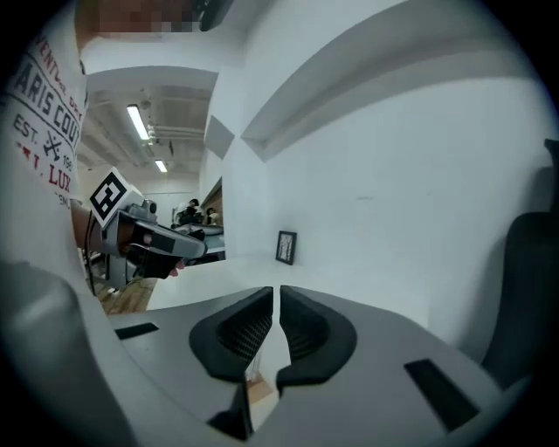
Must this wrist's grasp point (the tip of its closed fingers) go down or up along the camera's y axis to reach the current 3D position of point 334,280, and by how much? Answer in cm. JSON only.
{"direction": "down", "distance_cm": 16.1}

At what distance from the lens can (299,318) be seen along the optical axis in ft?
0.250

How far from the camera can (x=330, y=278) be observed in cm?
45.8

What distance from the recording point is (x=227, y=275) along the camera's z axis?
1.667 feet

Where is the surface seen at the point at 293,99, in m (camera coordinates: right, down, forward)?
(0.061, -0.513, 0.436)

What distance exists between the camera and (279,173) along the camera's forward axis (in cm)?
67.9

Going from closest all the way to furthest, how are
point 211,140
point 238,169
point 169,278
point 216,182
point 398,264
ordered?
point 398,264 → point 169,278 → point 238,169 → point 211,140 → point 216,182

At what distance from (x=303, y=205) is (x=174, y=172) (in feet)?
18.993

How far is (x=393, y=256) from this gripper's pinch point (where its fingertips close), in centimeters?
36.6

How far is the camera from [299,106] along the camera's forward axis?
474 millimetres

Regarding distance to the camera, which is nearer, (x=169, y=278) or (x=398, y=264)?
(x=398, y=264)

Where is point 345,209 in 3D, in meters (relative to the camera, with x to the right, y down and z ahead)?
(0.218, -0.040, 0.403)

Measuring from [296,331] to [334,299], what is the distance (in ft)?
0.117

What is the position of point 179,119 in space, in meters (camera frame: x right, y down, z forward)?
(-2.029, -2.121, 1.921)

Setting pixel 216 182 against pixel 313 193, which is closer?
pixel 313 193

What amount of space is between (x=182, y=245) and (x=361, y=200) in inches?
17.33

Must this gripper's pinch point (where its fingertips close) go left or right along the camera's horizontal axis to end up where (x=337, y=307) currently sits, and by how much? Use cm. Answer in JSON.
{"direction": "right", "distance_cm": 4.2}

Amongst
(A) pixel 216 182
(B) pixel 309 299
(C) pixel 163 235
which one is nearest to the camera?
(B) pixel 309 299

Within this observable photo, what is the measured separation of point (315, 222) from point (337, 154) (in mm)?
260

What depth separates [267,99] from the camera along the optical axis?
43.8cm

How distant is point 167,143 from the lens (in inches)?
92.37

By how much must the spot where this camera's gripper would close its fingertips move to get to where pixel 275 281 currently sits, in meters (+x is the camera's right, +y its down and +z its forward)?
(-0.003, 0.166, 0.359)

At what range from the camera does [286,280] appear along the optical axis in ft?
1.527

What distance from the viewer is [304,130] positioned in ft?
1.667

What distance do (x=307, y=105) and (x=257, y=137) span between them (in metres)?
0.372

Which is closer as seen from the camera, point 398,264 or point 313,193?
point 398,264

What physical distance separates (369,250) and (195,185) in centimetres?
577.6
